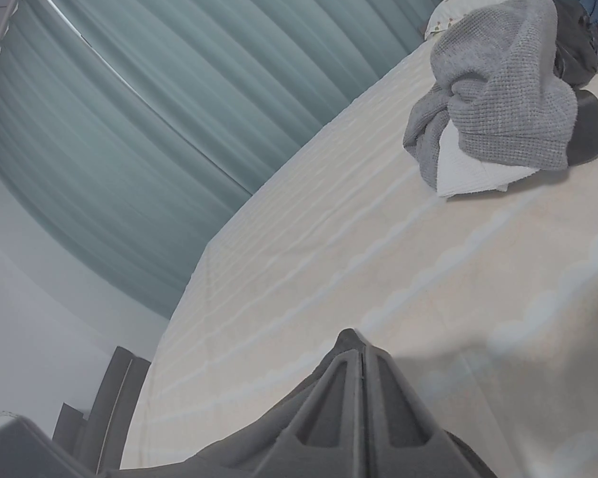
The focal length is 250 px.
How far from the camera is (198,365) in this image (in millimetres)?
465

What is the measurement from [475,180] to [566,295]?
0.367 ft

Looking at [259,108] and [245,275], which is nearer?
[245,275]

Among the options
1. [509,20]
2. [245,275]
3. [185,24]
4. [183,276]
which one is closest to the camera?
[509,20]

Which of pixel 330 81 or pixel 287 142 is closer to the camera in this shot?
pixel 330 81

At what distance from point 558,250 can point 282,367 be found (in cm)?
27.8

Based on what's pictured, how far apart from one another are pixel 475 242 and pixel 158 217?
6.576ft

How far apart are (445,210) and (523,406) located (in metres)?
0.174

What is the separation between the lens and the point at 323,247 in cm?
35.2

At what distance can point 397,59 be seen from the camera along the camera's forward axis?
3.472 feet

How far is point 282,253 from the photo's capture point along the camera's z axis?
1.528 feet

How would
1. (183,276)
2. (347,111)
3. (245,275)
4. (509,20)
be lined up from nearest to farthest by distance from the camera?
(509,20) < (245,275) < (347,111) < (183,276)

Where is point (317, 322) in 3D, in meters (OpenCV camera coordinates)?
(0.017, 0.090, 0.261)

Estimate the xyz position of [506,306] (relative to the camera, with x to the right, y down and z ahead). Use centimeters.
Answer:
(12.6, 4.5, 11.6)

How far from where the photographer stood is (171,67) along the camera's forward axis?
1161 mm

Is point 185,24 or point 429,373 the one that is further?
point 185,24

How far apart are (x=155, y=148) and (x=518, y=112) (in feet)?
5.869

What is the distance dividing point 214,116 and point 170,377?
1.278 metres

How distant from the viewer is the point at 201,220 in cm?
173.6

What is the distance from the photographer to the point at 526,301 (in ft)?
0.348

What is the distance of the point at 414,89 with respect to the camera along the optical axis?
47.9cm

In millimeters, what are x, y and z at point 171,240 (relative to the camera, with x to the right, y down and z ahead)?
(-996, 23, 1886)

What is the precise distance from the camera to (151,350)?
208.6 cm
